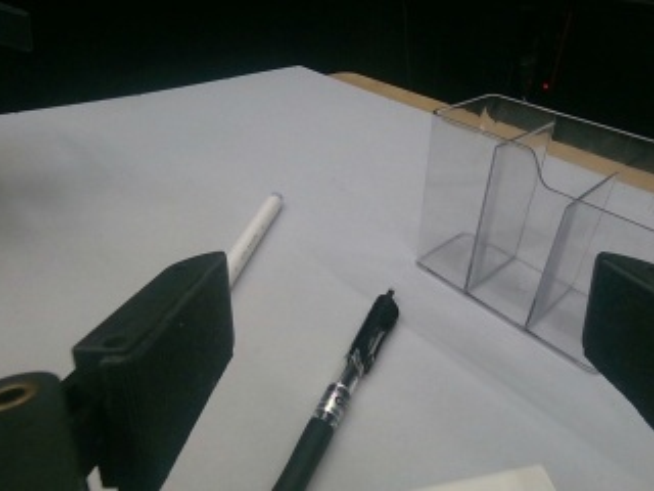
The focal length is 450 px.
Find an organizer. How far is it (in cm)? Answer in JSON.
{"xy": [518, 199], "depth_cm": 21.7}
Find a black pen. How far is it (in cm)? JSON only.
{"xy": [309, 449], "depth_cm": 17.5}
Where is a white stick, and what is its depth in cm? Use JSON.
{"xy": [240, 252], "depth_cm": 28.2}
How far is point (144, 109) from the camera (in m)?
0.502
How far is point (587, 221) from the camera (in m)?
0.195
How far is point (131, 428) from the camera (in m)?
0.060
